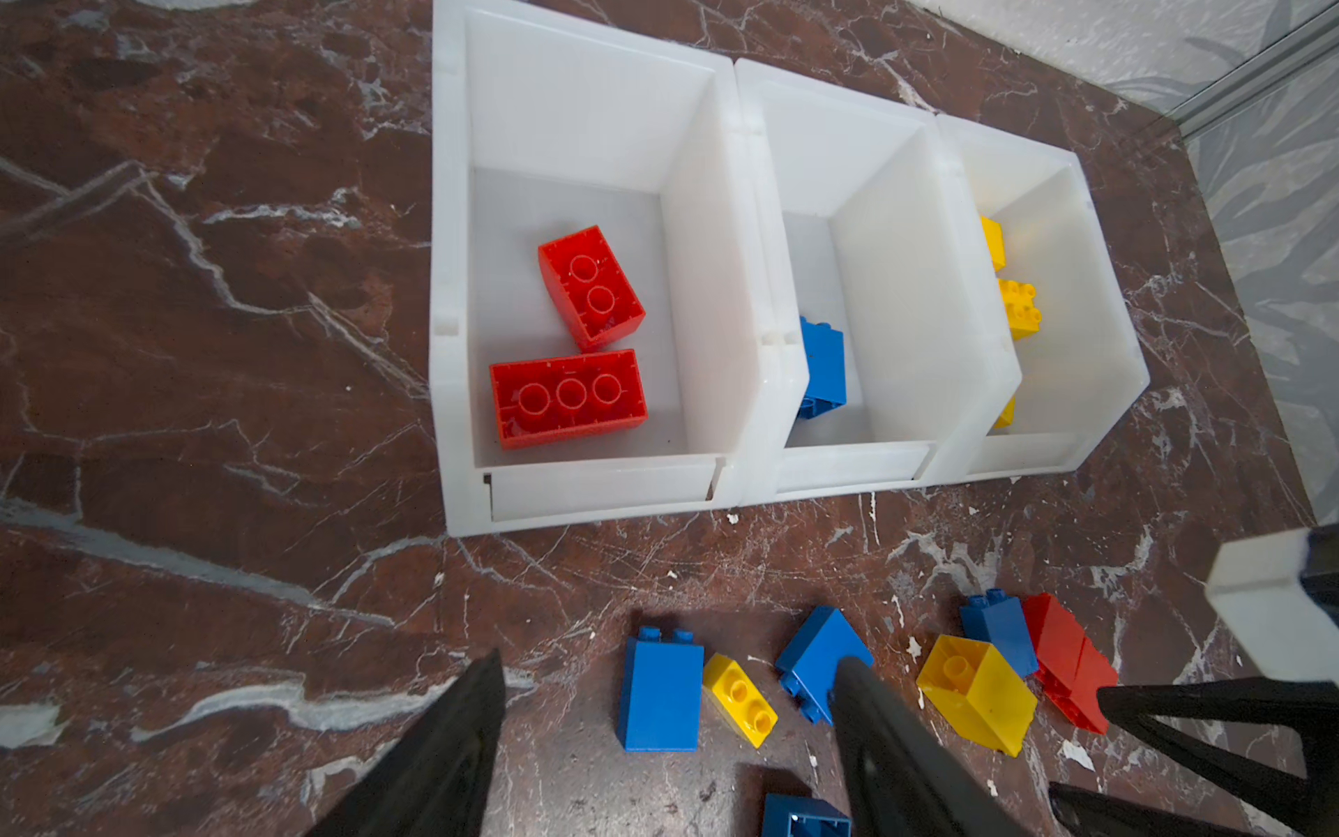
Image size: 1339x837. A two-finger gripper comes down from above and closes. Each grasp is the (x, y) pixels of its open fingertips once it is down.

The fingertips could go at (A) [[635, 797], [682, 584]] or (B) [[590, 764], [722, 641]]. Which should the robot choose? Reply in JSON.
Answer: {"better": "A", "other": "blocked"}

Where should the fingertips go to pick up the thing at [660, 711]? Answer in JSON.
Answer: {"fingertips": [[652, 583], [660, 792]]}

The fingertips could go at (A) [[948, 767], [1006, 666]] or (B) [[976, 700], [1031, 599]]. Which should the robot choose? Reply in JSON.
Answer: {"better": "A", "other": "finger_hits_object"}

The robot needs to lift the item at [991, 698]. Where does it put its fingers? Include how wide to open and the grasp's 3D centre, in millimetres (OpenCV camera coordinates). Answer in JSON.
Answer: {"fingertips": [[946, 768], [981, 626]], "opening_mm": 74, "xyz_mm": [164, 142, 256]}

